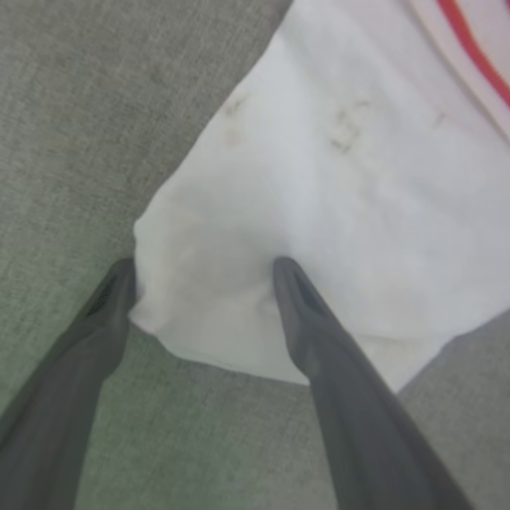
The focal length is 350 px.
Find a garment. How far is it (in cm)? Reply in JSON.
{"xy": [386, 167], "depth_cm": 9.6}
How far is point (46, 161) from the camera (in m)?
0.09
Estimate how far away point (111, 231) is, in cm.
9.2
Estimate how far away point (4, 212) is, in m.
0.09
